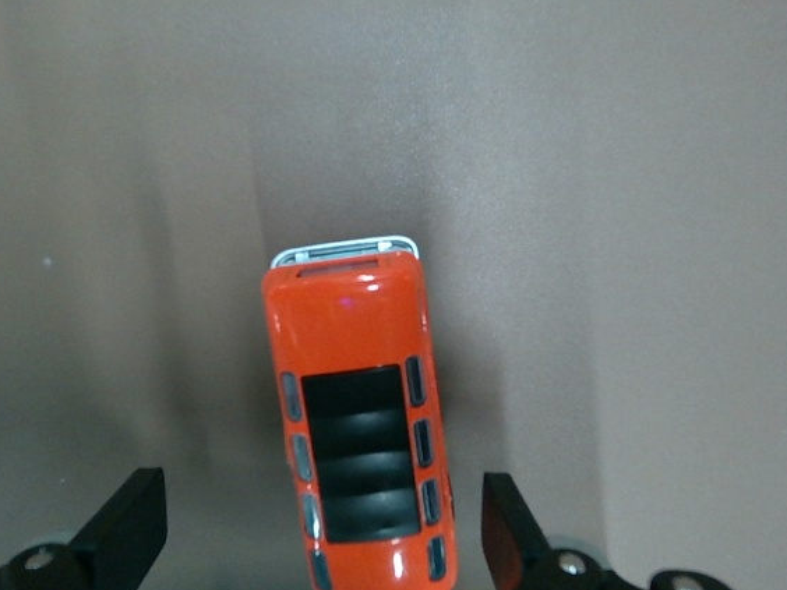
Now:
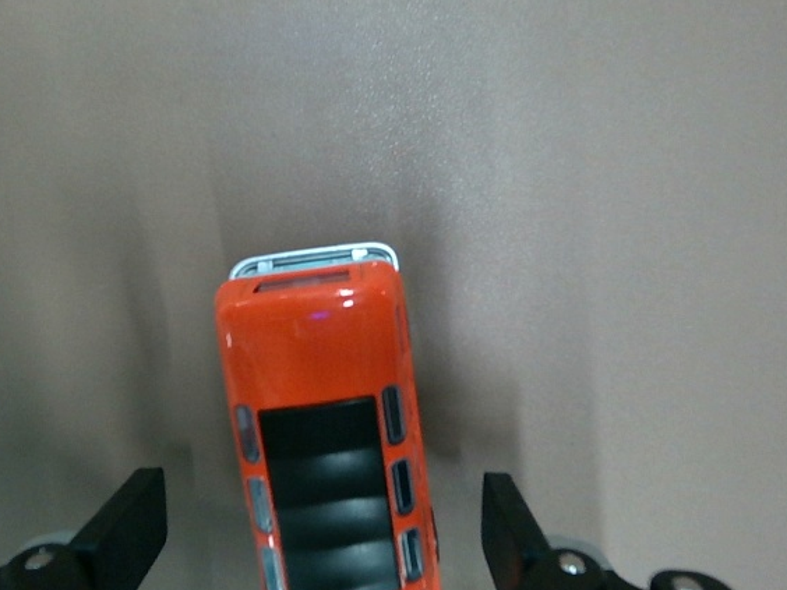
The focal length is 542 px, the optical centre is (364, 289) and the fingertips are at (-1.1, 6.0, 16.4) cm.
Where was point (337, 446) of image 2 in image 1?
[367, 407]
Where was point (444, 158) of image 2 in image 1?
[459, 161]
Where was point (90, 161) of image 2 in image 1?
[146, 163]
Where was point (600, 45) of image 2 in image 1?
[600, 59]
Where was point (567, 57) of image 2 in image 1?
[569, 70]
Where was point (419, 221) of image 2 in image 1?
[437, 217]
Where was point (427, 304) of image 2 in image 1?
[444, 291]
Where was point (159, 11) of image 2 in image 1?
[208, 33]
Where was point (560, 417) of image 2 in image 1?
[563, 393]
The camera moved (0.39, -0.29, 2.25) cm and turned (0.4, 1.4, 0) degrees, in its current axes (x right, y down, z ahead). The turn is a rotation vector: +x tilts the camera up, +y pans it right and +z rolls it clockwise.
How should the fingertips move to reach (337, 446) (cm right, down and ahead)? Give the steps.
Match in image 1: (367, 407)
Lens distortion: small
Without the rotation = (367, 407) rotated by (-0.4, -1.4, 0) degrees = (354, 411)
Parallax in y = 411 - 446 = -35 px
Pixels from centre = 411 - 289 = 122 px
Depth = (focal length · move down - pixels from centre · move ahead) / parallax = (542 · (-0.29) - 122 · 2.25) / (-35) = (-157.18 - 274.5) / (-35) = -431.68 / (-35) = 12.3 cm
Right of the camera = (x - centre x) · depth / focal length = (337 - 364) · 12.3 / 542 = -0.6 cm
Down from the camera = (y - centre y) · depth / focal length = (446 - 289) · 12.3 / 542 = 3.6 cm
Offset = (right, down, depth) - fingertips = (-0.6, 3.6, 12.3) - (-1.1, 6.0, 16.4) = (0.5, -2.4, -4.1) cm
Between the fingers? no
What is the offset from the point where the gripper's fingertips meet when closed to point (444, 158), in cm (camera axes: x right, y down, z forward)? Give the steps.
Match in image 1: (459, 161)
Lens distortion: small
Without the rotation = (459, 161) rotated by (-0.4, -1.4, 0) degrees = (445, 165)
Parallax in y = 165 - 158 = 7 px, too small to triangulate
Depth ≈ 17.1 cm
Right of the camera = (x - centre x) · depth / focal length = (444 - 364) · 17.1 / 542 = 2.5 cm
Down from the camera = (y - centre y) · depth / focal length = (158 - 289) · 17.1 / 542 = -4.1 cm
Offset = (right, down, depth) - fingertips = (2.5, -4.1, 17.1) - (-1.1, 6.0, 16.4) = (3.6, -10.1, 0.7) cm
Between the fingers? no
